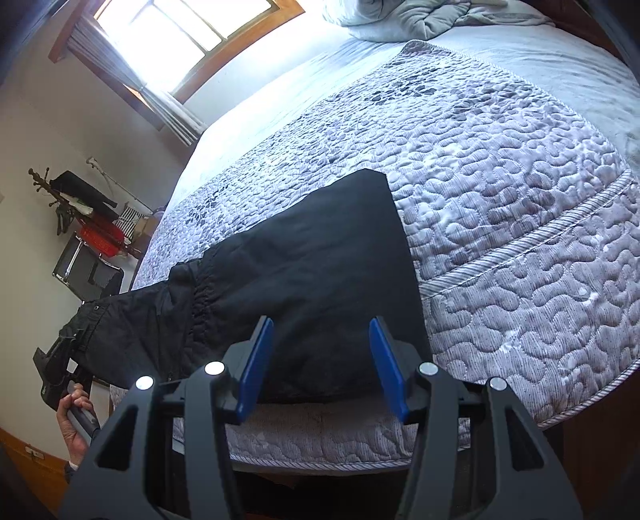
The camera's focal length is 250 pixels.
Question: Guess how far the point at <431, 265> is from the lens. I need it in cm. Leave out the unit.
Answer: 21.9

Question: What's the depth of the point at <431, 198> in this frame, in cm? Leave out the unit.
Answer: 24.1

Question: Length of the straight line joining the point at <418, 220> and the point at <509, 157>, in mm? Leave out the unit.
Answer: 138

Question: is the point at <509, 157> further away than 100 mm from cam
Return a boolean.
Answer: true

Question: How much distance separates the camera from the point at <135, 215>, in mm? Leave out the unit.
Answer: 1971

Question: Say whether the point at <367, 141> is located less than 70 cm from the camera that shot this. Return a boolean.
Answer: true

